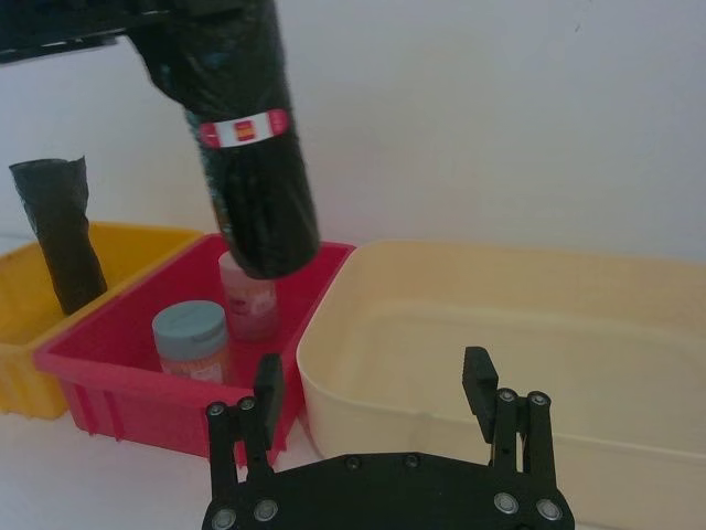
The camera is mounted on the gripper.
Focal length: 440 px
### Let me know the depth of the spot at (595, 357). Measure in cm. Format: JSON
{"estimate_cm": 36.6}

### What's the range from the camera to the spot at (403, 40) (cm)? Format: JSON
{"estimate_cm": 39.9}

### How far is the spot at (588, 202) from where the picture was taken (cm)? Format: JSON
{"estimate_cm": 41.7}

### Looking at this photo, what's the depth of the spot at (654, 274) (cm)? Format: JSON
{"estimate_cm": 36.9}

### Let me know the depth of the spot at (652, 140). Measure in cm. Format: JSON
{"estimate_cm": 37.8}

### Estimate how far from the lens the spot at (695, 92) is. Measure in cm. Format: JSON
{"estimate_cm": 35.4}

### Please tell me the depth of the spot at (345, 18) as seen from the camera. Measure in cm. Format: JSON
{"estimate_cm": 40.4}

